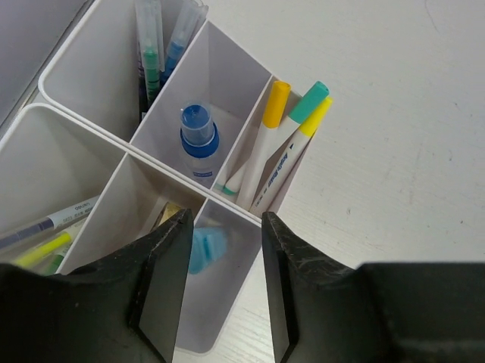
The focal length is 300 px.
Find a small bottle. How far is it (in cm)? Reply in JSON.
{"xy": [199, 135], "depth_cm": 15.5}
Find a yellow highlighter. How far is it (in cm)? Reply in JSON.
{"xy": [32, 257], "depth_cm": 16.0}
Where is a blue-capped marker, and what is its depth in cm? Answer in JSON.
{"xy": [317, 94], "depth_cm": 20.0}
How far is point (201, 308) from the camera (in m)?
0.26
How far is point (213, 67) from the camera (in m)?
0.23
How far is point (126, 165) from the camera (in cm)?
16.9
